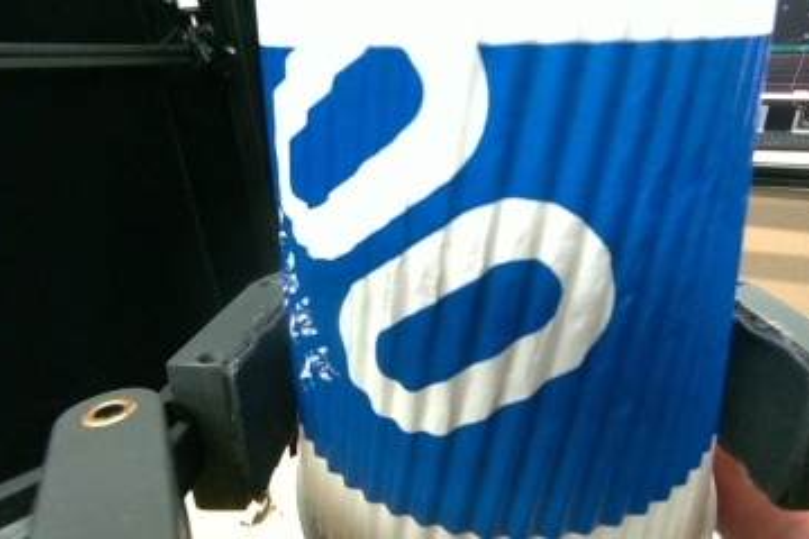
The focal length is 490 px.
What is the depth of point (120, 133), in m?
1.021
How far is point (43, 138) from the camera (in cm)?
90.2
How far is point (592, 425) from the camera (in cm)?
5.8
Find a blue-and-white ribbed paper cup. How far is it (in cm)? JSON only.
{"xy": [511, 135], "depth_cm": 4.8}
